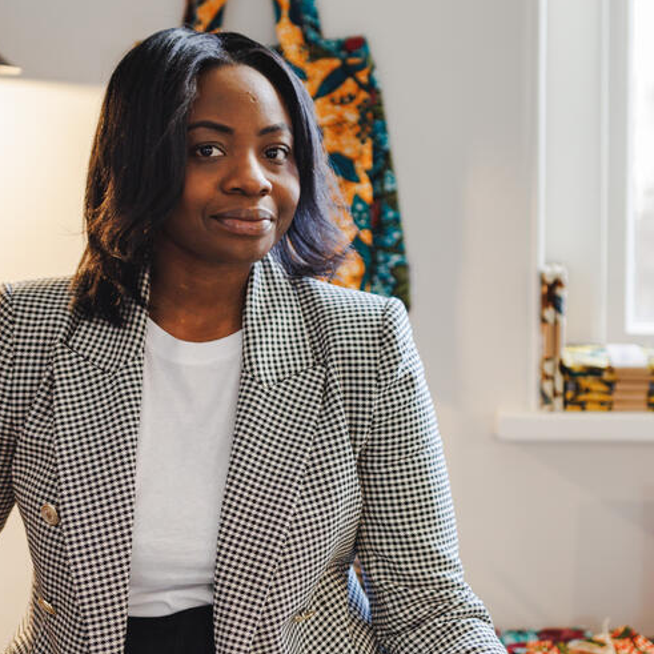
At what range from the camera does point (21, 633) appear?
146cm

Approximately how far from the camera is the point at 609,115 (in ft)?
7.71

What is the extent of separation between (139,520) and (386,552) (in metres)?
0.28

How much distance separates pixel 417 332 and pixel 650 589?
2.05 feet

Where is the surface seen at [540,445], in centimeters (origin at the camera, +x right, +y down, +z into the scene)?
(37, 21, 218)

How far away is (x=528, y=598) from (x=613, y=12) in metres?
1.10

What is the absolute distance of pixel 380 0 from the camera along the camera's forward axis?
211 cm

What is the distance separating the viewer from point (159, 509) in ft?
4.46

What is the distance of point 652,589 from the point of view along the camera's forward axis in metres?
2.20

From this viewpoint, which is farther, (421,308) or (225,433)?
(421,308)

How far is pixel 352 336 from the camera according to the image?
1429 millimetres

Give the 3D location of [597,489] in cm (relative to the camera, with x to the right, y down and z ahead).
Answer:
(48, 29, 219)

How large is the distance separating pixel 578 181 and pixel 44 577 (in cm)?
138

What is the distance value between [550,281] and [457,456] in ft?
1.13

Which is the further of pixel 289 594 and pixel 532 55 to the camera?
pixel 532 55

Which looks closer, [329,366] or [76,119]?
[329,366]

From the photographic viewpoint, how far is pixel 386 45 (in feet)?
6.93

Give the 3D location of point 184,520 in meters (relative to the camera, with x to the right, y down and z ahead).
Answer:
(-0.15, 0.21, 1.36)

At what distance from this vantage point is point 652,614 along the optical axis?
2201 mm

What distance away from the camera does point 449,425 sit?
7.10ft

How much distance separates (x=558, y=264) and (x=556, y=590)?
24.3 inches
